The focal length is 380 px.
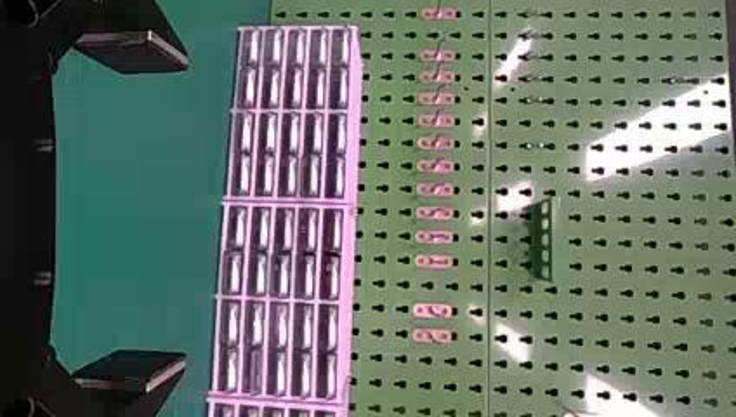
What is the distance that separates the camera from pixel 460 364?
746 millimetres

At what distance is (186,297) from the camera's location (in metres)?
0.550

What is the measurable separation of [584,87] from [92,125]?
2.854ft

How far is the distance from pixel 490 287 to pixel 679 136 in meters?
0.508

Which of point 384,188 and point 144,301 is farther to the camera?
point 384,188

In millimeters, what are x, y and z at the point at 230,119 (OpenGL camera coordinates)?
(-251, 167, -671)

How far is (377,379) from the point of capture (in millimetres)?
768

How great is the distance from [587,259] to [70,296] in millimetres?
830

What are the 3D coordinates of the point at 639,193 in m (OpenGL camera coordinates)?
(0.555, 0.038, -0.764)

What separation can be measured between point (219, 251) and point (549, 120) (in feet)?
2.323

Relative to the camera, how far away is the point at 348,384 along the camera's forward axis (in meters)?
0.728

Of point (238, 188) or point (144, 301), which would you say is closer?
point (144, 301)

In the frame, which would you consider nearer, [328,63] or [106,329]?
[106,329]

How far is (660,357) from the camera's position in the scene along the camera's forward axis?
2.362 feet

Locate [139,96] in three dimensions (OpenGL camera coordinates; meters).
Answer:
(-0.273, 0.137, -0.441)

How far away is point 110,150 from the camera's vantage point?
39.9 cm

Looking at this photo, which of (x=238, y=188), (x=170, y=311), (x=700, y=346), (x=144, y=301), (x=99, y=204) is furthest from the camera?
(x=700, y=346)

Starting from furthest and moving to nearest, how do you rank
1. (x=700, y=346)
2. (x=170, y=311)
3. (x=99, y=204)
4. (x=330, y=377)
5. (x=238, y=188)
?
(x=700, y=346) → (x=238, y=188) → (x=330, y=377) → (x=170, y=311) → (x=99, y=204)

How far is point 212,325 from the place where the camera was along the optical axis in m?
0.628

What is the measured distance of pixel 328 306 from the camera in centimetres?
62.6

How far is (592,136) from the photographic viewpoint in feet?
2.573

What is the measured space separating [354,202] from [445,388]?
411 mm

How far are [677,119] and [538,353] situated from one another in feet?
1.868
